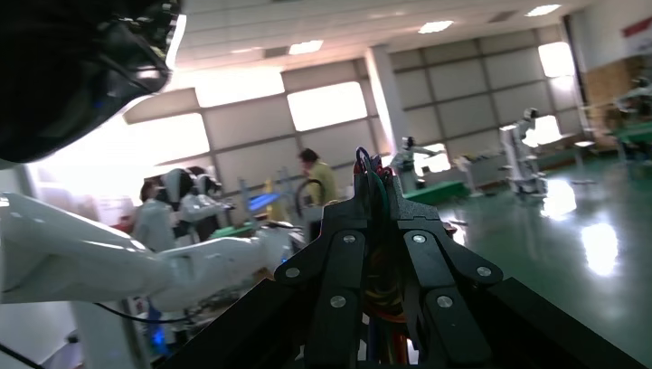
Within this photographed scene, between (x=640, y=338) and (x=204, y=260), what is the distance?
270.5cm

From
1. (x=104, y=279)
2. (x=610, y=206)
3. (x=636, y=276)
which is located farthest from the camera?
(x=610, y=206)

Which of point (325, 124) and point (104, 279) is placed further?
point (325, 124)

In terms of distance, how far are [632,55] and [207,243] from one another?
32.341ft

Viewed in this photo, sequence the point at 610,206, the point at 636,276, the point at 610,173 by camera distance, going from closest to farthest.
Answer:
the point at 636,276 → the point at 610,206 → the point at 610,173

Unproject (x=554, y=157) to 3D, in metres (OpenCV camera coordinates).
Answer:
(4.849, -0.566, 8.037)

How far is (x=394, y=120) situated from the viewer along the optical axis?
7732mm

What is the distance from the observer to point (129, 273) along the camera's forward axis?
62.2cm

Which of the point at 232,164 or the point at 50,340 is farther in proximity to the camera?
the point at 232,164

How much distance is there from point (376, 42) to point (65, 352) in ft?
21.764

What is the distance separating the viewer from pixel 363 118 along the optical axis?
8106 mm

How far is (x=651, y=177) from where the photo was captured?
5.669 m

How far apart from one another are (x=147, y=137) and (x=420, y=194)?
4.950 metres

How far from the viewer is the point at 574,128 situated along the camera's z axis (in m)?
8.750

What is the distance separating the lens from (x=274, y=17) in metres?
5.446

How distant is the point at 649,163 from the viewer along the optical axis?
6595 millimetres

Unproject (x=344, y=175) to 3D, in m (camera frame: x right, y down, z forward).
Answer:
(0.380, -0.194, 8.022)

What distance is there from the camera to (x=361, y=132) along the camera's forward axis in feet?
26.584

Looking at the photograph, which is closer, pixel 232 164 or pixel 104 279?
pixel 104 279

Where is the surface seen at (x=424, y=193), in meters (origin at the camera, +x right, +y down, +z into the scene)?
(1.566, 0.150, 6.161)

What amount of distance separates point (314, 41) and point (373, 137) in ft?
7.763

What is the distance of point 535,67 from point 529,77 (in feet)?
0.969

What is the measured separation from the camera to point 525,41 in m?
8.792
